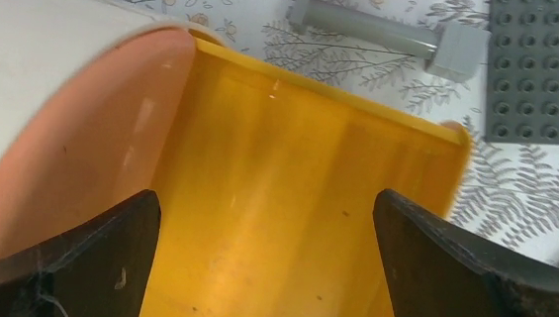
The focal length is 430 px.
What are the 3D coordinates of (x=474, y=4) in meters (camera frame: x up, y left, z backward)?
(0.114, -0.144, -0.316)

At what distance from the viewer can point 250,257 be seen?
0.24m

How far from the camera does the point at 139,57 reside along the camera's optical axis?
13.8cm

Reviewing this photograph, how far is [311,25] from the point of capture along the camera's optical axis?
12.62 inches

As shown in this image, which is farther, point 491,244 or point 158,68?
point 158,68

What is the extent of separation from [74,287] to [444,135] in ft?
0.43

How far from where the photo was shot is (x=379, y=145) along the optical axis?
0.752 feet

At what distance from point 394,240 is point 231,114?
141 mm

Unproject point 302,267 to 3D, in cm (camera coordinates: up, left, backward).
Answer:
(-6.0, -1.2, -23.8)

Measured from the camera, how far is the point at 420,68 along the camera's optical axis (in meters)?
0.32

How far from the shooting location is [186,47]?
163 millimetres

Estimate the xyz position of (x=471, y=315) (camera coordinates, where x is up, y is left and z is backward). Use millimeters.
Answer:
(-29, -35, -80)

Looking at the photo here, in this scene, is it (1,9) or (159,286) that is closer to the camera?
(1,9)

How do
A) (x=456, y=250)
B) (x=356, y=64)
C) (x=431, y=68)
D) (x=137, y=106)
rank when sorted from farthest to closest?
(x=356, y=64), (x=431, y=68), (x=137, y=106), (x=456, y=250)

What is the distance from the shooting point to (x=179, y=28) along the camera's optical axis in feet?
0.52

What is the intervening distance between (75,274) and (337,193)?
0.17 m

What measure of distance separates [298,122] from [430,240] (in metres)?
0.14

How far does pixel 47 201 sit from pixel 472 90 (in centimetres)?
29.3

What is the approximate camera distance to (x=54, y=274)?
3.06 inches

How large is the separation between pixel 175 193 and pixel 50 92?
14.3cm

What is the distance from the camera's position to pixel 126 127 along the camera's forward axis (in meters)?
0.15

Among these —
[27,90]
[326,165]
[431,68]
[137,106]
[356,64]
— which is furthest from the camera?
[356,64]

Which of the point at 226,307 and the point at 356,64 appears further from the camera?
the point at 356,64
